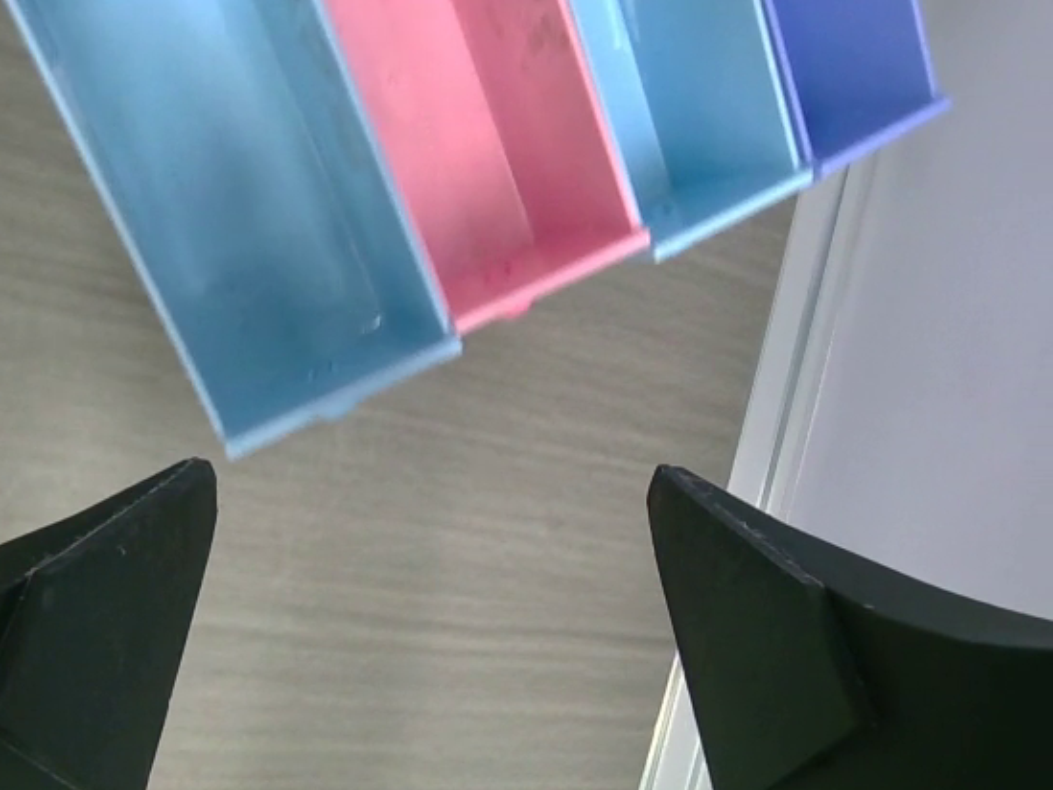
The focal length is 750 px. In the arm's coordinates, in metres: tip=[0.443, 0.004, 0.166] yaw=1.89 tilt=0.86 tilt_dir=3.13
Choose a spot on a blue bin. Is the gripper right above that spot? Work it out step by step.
Blue bin: at (181, 43)
Where the gripper would land: (294, 405)
Offset right in the image ≈ -0.039 m
Offset up in the image ≈ 0.127 m
Image right, in the arm's axes = (cos(yaw), sin(yaw)) = (cos(1.89), sin(1.89)) = (-0.314, 0.949)
Image up, in the arm's axes = (-sin(yaw), cos(yaw)) = (-0.949, -0.314)
Move = offset right * image right + offset up * image up = -0.039 * (-0.314, 0.949) + 0.127 * (-0.949, -0.314) = (-0.108, -0.077) m
New position = tip + move = (0.443, 0.004) + (-0.108, -0.077) = (0.335, -0.073) m
Length of the move = sqrt((-0.108)^2 + (-0.077)^2) = 0.133 m
Lined up (within 0.02 m)? 0.133 >= 0.02, so no
